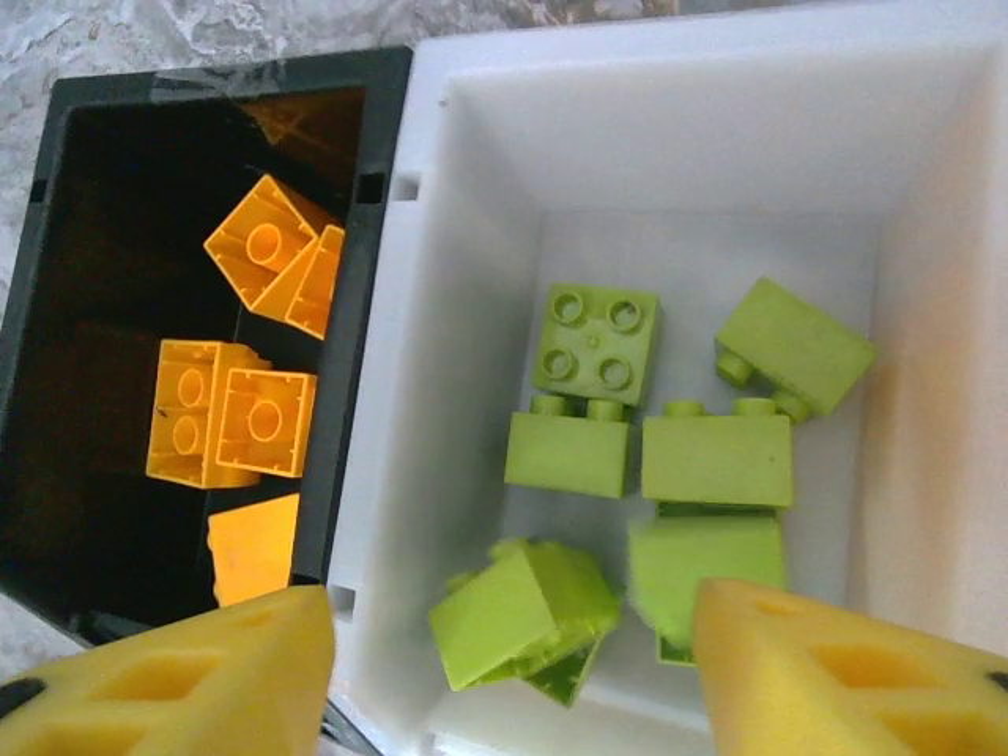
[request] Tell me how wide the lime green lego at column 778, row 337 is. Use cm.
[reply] roughly 2.0 cm
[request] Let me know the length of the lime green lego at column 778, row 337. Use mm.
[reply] roughly 31 mm
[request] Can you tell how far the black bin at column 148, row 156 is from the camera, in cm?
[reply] roughly 18.9 cm
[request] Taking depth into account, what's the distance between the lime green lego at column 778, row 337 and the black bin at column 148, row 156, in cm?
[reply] roughly 19.1 cm
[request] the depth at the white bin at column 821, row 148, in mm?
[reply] roughly 136 mm
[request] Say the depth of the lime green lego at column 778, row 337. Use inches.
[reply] roughly 5.7 in
